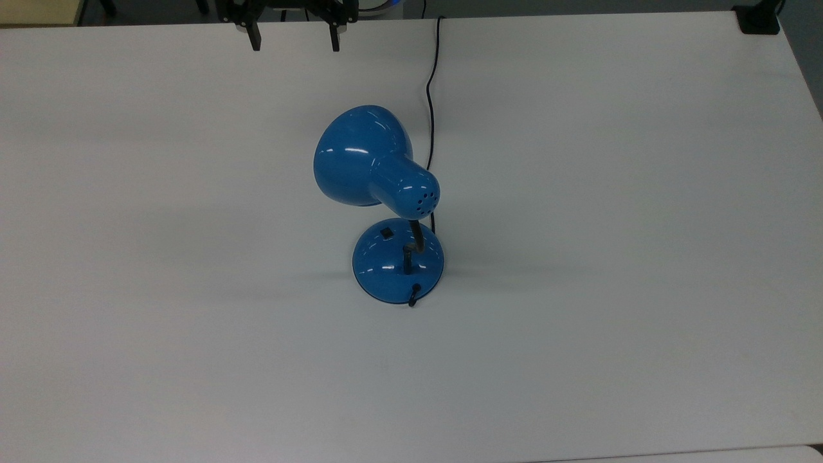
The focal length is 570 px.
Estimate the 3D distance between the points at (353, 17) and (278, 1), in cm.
8.0
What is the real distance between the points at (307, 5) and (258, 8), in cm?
5.3
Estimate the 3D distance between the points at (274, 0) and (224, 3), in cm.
5.3
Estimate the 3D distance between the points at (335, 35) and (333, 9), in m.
0.030
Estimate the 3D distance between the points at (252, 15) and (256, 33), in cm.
4.6
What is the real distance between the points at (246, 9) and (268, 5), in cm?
2.3
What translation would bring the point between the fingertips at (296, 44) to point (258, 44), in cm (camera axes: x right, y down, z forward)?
-4.3, 0.1, -0.6
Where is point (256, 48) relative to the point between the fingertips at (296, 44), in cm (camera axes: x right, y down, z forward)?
-4.4, 0.7, -0.9
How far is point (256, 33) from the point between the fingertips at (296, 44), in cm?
4.5
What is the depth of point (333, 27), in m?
0.638
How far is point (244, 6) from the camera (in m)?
0.633
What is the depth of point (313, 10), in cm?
61.0
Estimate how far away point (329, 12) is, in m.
0.619
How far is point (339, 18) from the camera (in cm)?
63.2
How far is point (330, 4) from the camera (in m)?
0.634
